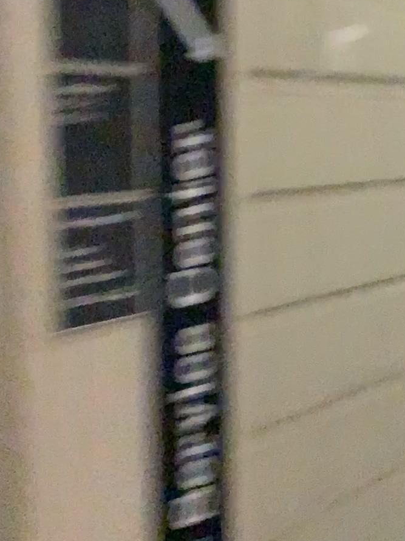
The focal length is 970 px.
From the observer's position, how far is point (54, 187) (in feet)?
5.21

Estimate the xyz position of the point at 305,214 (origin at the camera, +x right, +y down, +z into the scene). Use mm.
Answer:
(248, -134, 2338)

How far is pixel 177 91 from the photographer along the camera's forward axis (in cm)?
175

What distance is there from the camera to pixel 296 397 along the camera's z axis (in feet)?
7.81

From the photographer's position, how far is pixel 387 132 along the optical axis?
2581 millimetres

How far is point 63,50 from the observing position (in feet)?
5.15

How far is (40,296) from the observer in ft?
5.19

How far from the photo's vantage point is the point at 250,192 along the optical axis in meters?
2.17

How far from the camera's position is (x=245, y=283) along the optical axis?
7.13 ft

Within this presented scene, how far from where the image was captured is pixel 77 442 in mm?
1673
